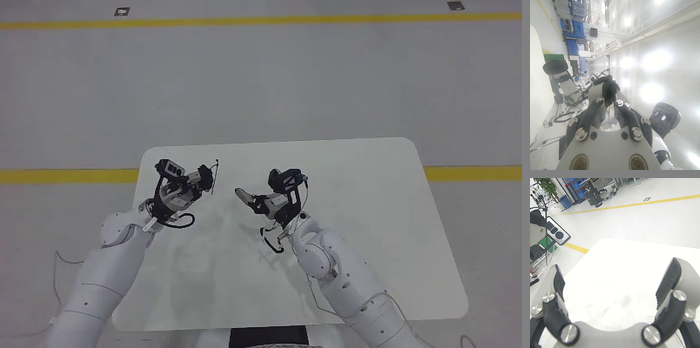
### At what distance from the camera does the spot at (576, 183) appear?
3.904 m

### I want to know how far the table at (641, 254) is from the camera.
0.398 m

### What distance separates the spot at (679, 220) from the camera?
1.429 m

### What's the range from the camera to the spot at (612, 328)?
0.282 m

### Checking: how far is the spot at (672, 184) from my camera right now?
2.171 m

